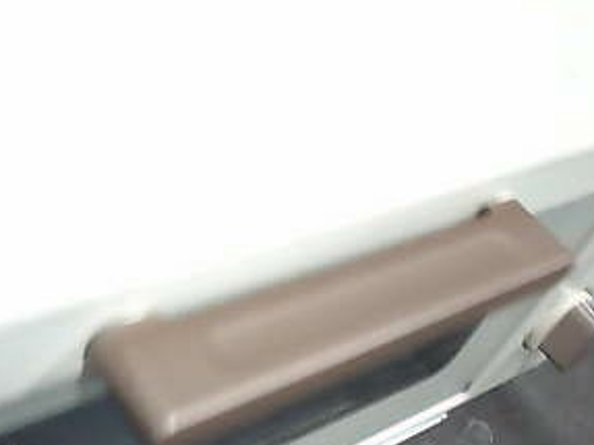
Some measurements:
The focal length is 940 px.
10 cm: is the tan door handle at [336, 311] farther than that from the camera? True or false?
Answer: True.
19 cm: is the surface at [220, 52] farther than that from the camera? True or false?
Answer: True.
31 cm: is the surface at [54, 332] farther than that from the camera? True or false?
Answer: False.
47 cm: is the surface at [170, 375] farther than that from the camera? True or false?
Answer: False.
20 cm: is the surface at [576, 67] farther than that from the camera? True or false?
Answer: True.
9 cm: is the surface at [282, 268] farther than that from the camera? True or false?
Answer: True.
